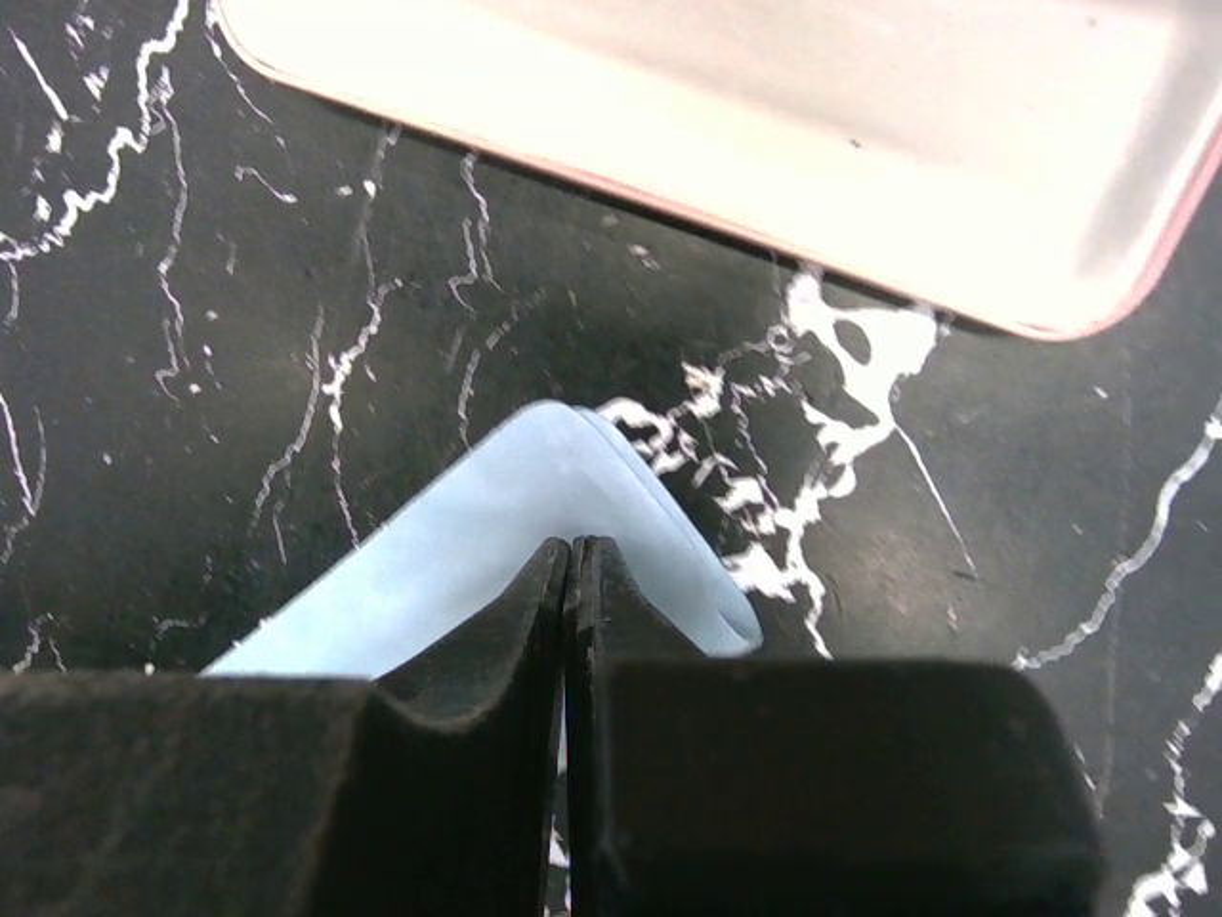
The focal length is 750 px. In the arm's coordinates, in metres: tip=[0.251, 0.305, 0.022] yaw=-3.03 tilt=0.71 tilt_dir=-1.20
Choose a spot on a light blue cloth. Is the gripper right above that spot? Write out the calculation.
Light blue cloth: at (554, 472)
Spot straight below the gripper: (578, 541)
Offset right in the image ~ -0.005 m
Offset up in the image ~ 0.015 m
Image right, in the arm's axes = (cos(yaw), sin(yaw)) = (cos(-3.03), sin(-3.03)) = (-0.994, -0.111)
Image up, in the arm's axes = (-sin(yaw), cos(yaw)) = (0.111, -0.994)
Move = offset right * image right + offset up * image up = -0.005 * (-0.994, -0.111) + 0.015 * (0.111, -0.994) = (0.007, -0.014) m
Goal = tip + move = (0.251, 0.305) + (0.007, -0.014) = (0.258, 0.291) m
Length of the move = sqrt(0.007**2 + (-0.014)**2) = 0.016 m
Lined up (within 0.02 m)? 0.016 < 0.02, so yes
